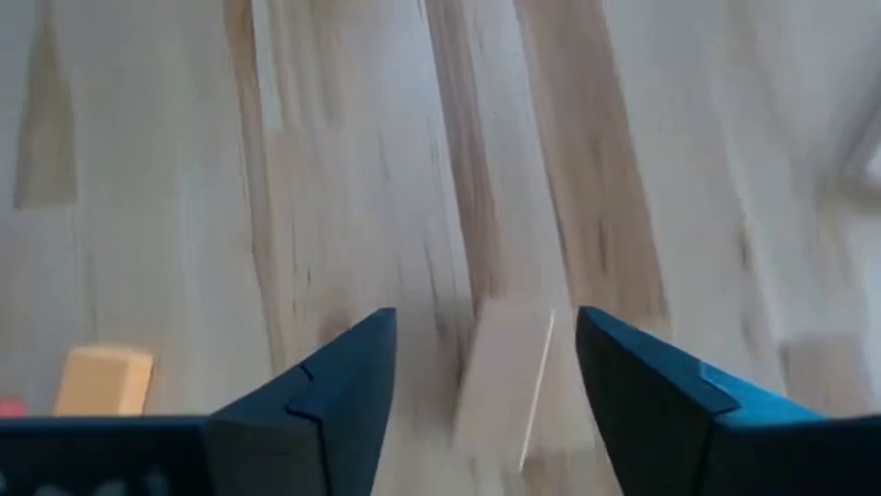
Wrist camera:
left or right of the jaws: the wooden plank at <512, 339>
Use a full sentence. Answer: To reach the wooden plank at <512, 339>, the hand has to go right.
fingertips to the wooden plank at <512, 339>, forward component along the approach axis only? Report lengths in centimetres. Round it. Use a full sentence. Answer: Projected onto the approach axis, the distance from the fingertips to the wooden plank at <512, 339> comes to 7 cm.
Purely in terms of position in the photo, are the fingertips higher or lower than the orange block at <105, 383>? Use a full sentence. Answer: In the photo, the fingertips appear higher than the orange block at <105, 383>.
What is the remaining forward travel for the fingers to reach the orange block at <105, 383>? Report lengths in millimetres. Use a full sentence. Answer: Along the gripper's pointing direction, the orange block at <105, 383> lies ahead of the fingertips by 61 mm.
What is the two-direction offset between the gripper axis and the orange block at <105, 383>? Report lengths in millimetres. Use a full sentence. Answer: It's 158 mm to the left and 65 mm down in the gripper's frame.
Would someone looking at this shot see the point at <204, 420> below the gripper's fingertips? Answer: Yes.
